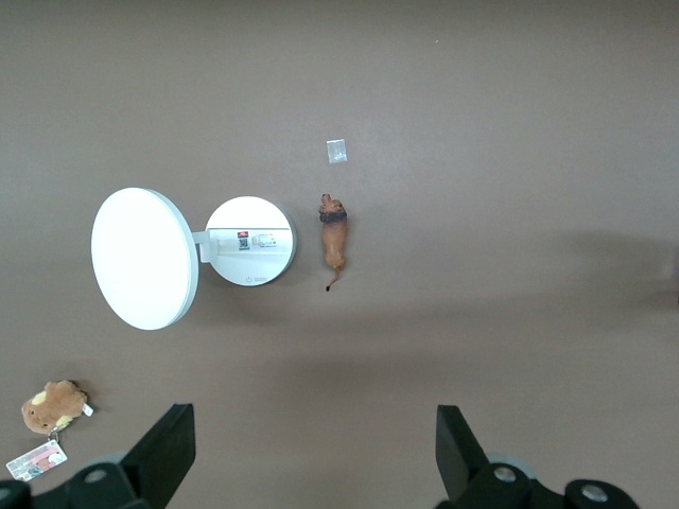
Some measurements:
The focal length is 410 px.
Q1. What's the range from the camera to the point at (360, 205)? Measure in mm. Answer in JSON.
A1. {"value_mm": 560}

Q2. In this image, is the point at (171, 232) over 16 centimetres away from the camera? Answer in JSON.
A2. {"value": true}

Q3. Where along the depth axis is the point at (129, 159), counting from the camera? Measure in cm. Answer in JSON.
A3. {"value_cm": 56.6}

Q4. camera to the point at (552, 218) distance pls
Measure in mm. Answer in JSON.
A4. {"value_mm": 551}

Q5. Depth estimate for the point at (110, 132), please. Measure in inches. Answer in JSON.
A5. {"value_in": 22.2}

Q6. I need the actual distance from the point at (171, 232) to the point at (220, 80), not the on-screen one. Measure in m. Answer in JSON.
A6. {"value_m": 0.326}

